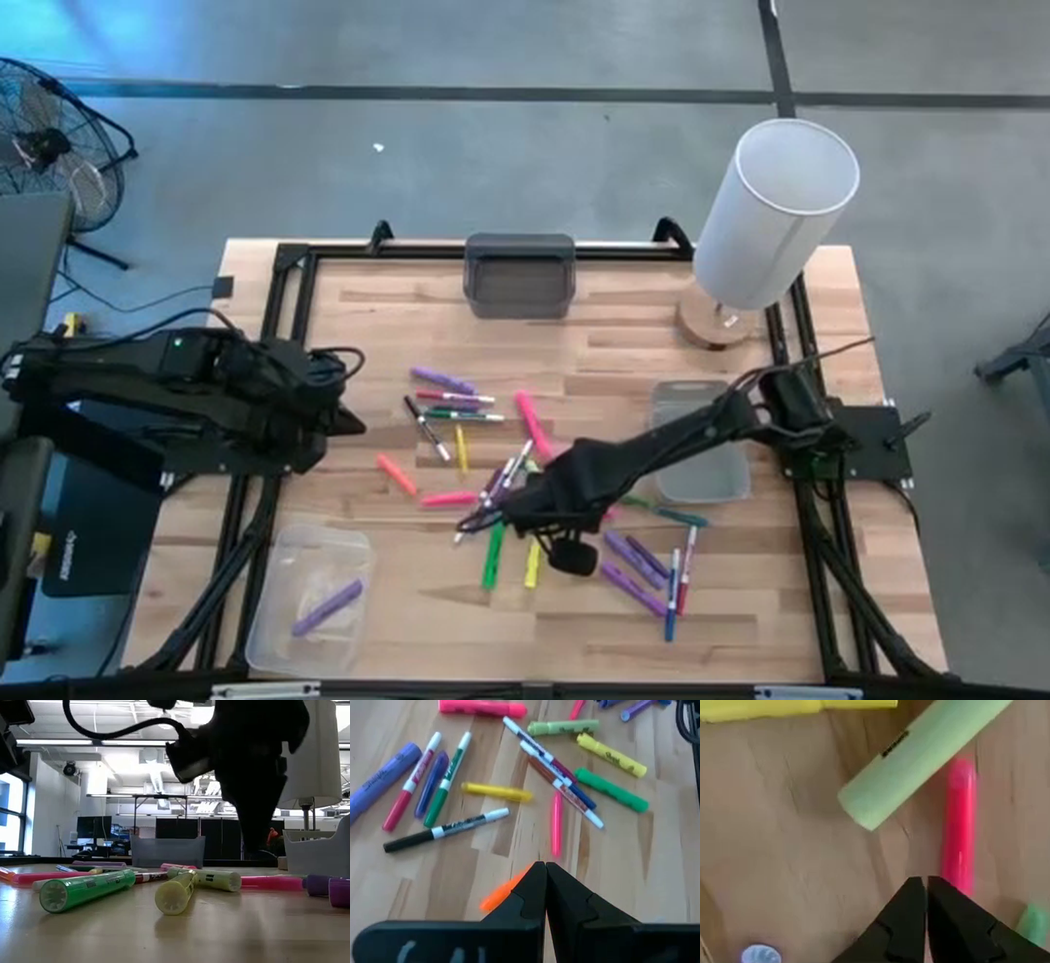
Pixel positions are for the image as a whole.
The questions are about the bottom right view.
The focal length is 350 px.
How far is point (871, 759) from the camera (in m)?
0.128
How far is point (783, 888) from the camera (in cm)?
14.5
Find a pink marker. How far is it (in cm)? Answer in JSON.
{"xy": [958, 826], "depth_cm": 13.4}
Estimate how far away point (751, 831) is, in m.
0.135
